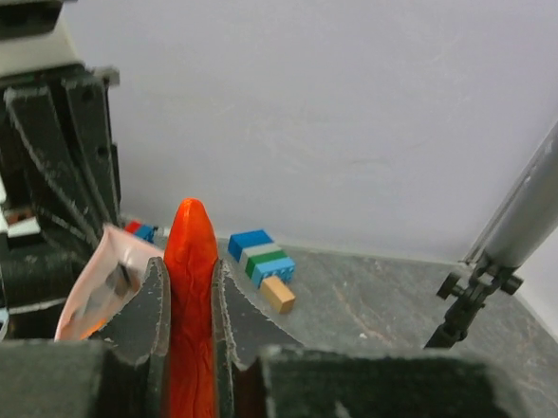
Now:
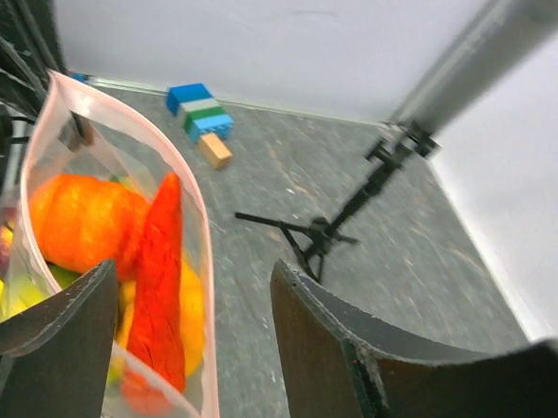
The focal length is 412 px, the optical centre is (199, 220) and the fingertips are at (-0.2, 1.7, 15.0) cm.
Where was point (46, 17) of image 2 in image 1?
[105, 181]
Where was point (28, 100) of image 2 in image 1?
[86, 250]
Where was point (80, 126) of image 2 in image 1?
[126, 274]
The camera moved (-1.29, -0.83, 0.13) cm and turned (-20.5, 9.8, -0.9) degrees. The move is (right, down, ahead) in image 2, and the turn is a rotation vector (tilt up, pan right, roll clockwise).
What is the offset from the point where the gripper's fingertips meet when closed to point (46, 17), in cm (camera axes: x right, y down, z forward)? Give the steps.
Same point in image 1: (105, 181)
Lens distortion: too large to triangulate
Depth ≈ 20.0 cm
Right of the camera ≈ -7.5 cm
Down from the camera ≈ -10.0 cm
From the fingertips = (right, down, depth) - fingertips = (-7.5, -10.0, 20.0) - (-0.2, 1.7, 15.0) = (-7.3, -11.7, 5.0) cm
Would the fingertips close on that exact spot? no
